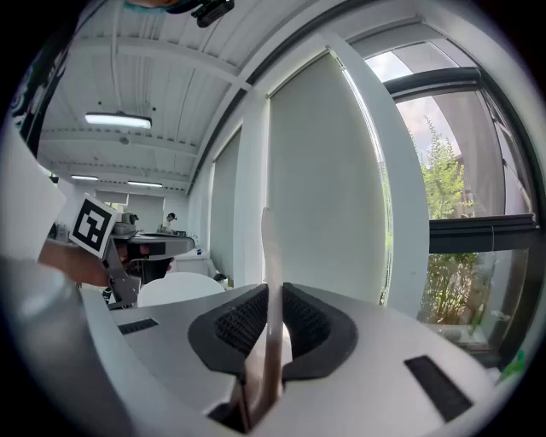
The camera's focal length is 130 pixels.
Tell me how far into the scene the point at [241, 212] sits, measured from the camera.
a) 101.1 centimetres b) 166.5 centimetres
a
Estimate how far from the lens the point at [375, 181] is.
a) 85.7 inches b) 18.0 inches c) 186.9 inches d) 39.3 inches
b
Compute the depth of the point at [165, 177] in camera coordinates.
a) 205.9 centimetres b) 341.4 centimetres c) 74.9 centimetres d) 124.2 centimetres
b
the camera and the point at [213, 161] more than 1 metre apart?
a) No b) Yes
b
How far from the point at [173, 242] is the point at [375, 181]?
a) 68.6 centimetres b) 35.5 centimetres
a
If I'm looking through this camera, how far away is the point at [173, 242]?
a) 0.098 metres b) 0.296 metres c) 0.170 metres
c
